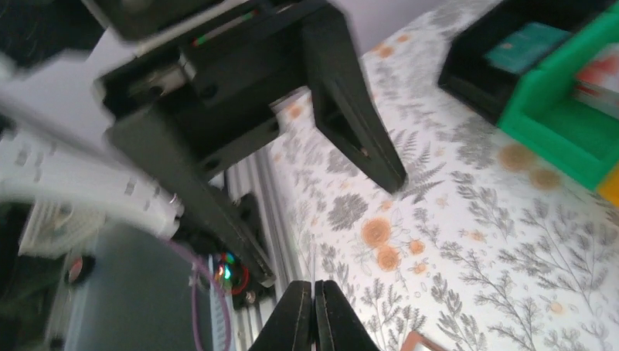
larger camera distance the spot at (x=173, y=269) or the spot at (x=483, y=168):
The spot at (x=173, y=269).
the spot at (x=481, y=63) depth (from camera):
47.4 centimetres.
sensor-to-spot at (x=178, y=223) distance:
41.1 centimetres.
